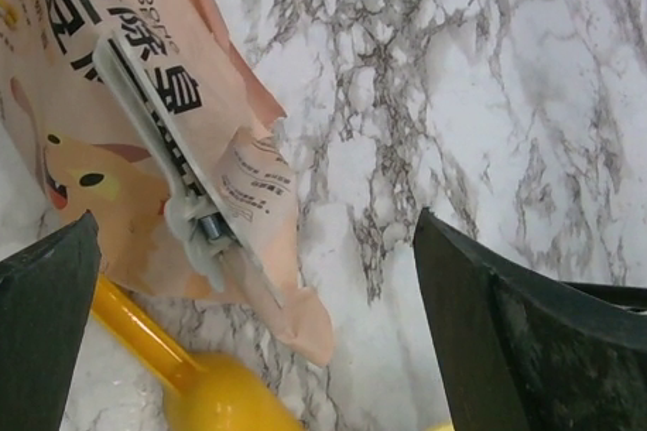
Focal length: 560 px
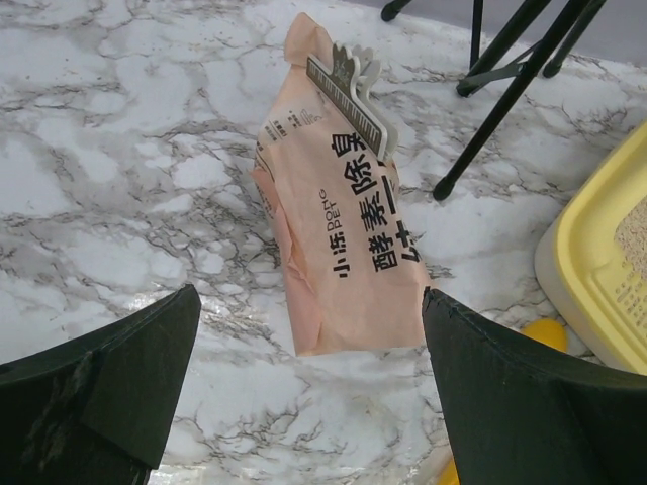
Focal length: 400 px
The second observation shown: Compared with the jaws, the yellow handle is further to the right in the image.
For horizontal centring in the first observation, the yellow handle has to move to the right.
